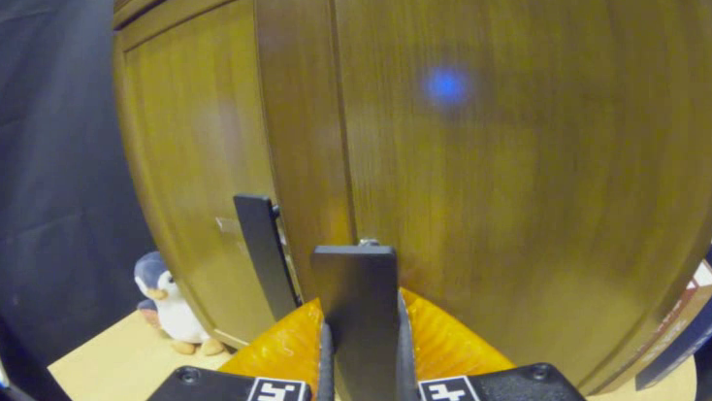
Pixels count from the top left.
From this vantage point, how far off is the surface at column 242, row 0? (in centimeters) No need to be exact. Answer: roughly 17cm
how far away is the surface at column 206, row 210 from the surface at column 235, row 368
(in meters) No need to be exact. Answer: roughly 0.22m
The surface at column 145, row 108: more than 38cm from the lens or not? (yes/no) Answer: no
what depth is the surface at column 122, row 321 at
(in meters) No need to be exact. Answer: roughly 0.54m
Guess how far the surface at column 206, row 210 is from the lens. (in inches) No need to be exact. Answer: roughly 11in
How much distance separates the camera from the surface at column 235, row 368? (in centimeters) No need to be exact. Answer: roughly 8cm
